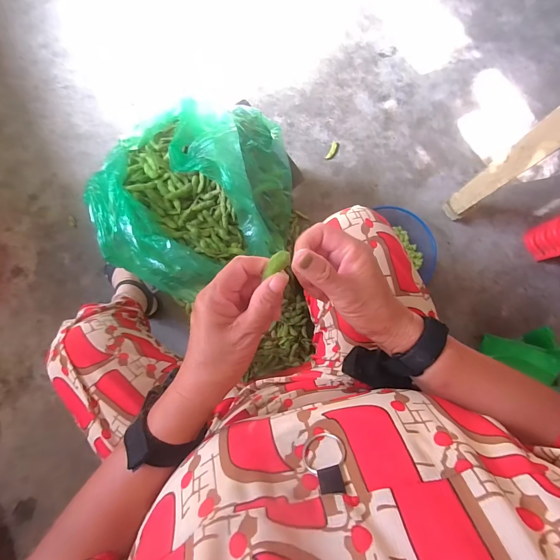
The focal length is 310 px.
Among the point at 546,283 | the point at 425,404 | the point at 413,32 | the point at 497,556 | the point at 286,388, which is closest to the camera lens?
the point at 497,556

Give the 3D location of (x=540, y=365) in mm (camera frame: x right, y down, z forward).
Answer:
(509, 166, 609)

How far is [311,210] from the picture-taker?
35.47 inches

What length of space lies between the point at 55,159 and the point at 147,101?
34.2cm

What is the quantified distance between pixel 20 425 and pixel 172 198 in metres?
0.837

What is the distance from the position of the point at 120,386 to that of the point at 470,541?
1.284ft

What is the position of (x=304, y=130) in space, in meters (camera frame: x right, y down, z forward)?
(0.075, -0.456, 0.945)

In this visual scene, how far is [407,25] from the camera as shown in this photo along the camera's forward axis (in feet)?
3.359

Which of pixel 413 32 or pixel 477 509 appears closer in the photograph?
pixel 477 509

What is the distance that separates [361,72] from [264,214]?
0.704 meters

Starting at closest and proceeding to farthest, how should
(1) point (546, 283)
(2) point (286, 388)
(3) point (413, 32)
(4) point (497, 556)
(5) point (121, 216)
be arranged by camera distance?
(4) point (497, 556), (2) point (286, 388), (5) point (121, 216), (1) point (546, 283), (3) point (413, 32)

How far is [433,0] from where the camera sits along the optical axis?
1005 mm

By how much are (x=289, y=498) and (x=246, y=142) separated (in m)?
0.549

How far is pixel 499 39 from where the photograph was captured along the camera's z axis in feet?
3.312

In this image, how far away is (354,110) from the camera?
952mm

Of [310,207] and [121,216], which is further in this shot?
[310,207]

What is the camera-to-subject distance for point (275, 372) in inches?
30.58

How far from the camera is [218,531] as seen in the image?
173 mm

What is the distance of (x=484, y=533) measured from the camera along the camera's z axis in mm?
150

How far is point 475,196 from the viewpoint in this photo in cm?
74.0

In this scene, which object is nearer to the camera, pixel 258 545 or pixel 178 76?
pixel 258 545

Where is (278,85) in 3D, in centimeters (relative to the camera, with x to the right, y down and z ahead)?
(-0.5, -61.2, 97.7)

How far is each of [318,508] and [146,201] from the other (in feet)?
1.750
